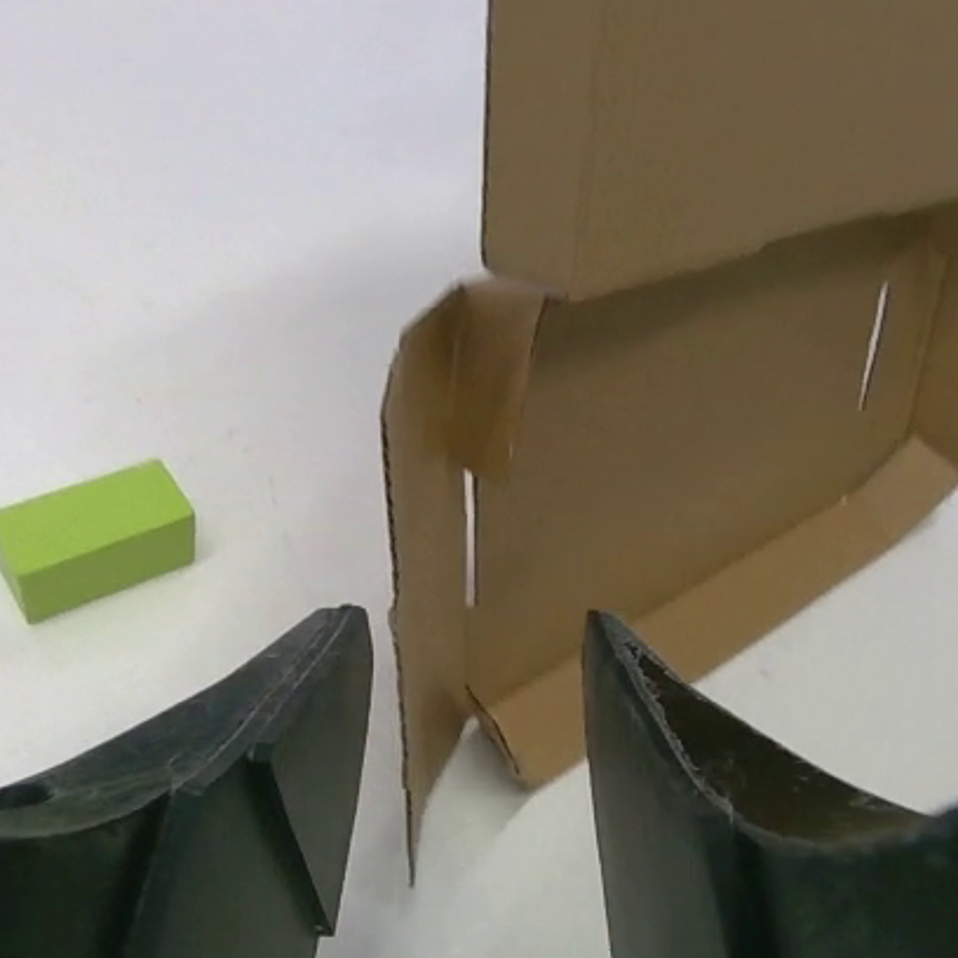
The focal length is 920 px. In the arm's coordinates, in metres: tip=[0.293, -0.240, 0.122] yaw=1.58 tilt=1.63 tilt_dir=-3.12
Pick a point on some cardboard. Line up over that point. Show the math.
Cardboard: pixel (722, 372)
Where the gripper would land: (375, 888)
Offset right in the image ≈ 0.077 m
Offset up in the image ≈ 0.126 m
Image right, in the arm's axes = (cos(yaw), sin(yaw)) = (cos(1.58), sin(1.58)) = (-0.009, 1.000)
Image up, in the arm's axes = (-sin(yaw), cos(yaw)) = (-1.000, -0.009)
Move = offset right * image right + offset up * image up = 0.077 * (-0.009, 1.000) + 0.126 * (-1.000, -0.009) = (-0.127, 0.076) m
Target = tip + move = (0.293, -0.240) + (-0.127, 0.076) = (0.166, -0.164) m
Distance to move = sqrt((-0.127)^2 + 0.076^2) = 0.148 m
Lined up to begin with (within 0.02 m)? 0.148 >= 0.02, so no
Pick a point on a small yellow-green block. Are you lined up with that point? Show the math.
Small yellow-green block: pixel (92, 538)
Where the gripper would land: (375, 888)
Offset right in the image ≈ -0.090 m
Offset up in the image ≈ 0.078 m
Image right, in the arm's axes = (cos(yaw), sin(yaw)) = (cos(1.58), sin(1.58)) = (-0.009, 1.000)
Image up, in the arm's axes = (-sin(yaw), cos(yaw)) = (-1.000, -0.009)
Move = offset right * image right + offset up * image up = -0.090 * (-0.009, 1.000) + 0.078 * (-1.000, -0.009) = (-0.077, -0.091) m
Target = tip + move = (0.293, -0.240) + (-0.077, -0.091) = (0.216, -0.331) m
Distance to move = sqrt((-0.077)^2 + (-0.091)^2) = 0.119 m
Lined up (within 0.02 m)? 0.119 >= 0.02, so no
